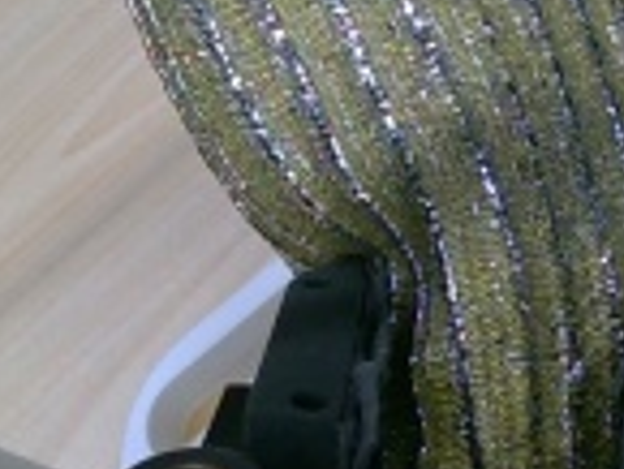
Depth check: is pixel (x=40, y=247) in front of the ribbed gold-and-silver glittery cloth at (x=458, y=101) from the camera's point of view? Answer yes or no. no
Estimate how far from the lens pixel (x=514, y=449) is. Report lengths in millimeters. 90 mm
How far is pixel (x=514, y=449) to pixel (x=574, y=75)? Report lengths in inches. 1.5 in
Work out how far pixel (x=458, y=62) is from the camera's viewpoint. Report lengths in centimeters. 8.8 cm
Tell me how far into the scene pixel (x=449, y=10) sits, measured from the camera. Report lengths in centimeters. 8.9 cm
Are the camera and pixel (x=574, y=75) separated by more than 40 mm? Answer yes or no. yes
